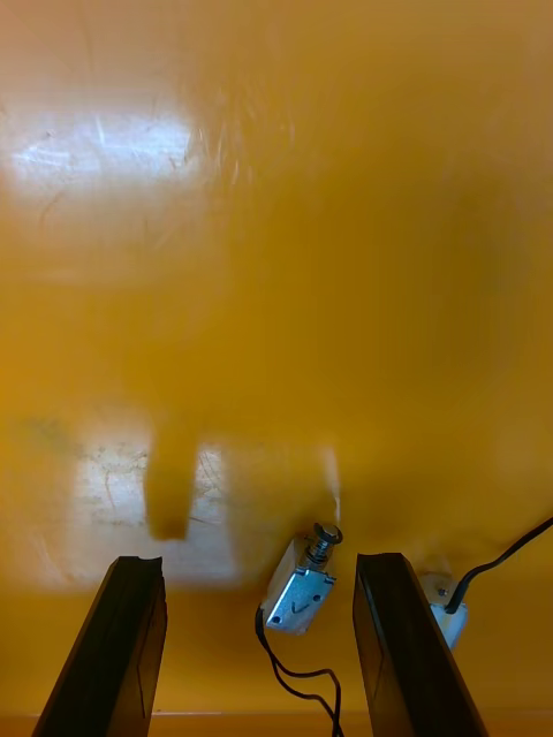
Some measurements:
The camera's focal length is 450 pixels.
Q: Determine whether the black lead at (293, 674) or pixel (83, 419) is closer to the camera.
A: pixel (83, 419)
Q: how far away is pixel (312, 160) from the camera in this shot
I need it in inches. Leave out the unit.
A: 3.1
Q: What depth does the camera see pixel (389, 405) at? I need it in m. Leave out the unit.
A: 0.097
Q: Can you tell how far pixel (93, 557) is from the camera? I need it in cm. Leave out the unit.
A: 11.4
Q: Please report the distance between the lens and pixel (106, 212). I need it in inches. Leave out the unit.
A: 3.3
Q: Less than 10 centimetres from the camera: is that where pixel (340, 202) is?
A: Yes.
